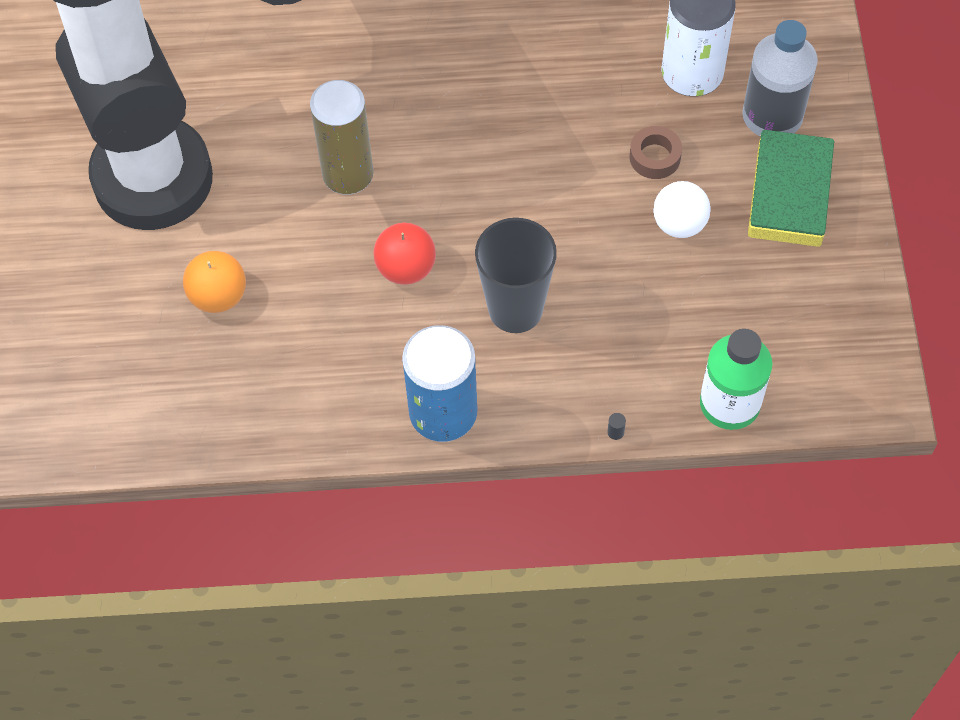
- How far back from the lens is the sponge at column 791, row 188? Report lengths in feet. Round it. Leave out the unit.
= 6
- What's the z-distance of the bottle at column 780, row 80 from the camera? Report lengths in feet. Round it. Leave out the unit.
= 6
- Along the viewing direction, how far away is the cup at column 515, row 264? Report lengths in feet. Round it. Leave out the unit.
= 6
- What distance is the can at column 342, row 136 from the camera at? Report lengths in feet. Round it. Leave out the unit.
= 6
- Is point column 747, row 481 nearer to the point the photo was taken from than point column 813, row 291? Reply YES or NO.
= NO
- Estimate the distance that separates the cup at column 515, row 264 and the bottle at column 780, row 80. Report lengths in feet. Round it. Leave out the unit.
= 1
